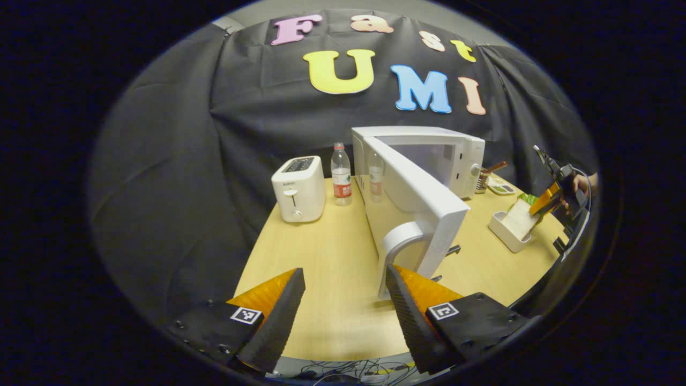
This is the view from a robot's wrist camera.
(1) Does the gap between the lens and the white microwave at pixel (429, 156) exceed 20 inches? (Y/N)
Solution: Y.
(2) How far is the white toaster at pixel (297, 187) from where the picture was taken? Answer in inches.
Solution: 18.0
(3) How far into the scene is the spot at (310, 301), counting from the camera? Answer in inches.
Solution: 10.7
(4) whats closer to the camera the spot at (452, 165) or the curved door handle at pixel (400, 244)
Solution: curved door handle at pixel (400, 244)
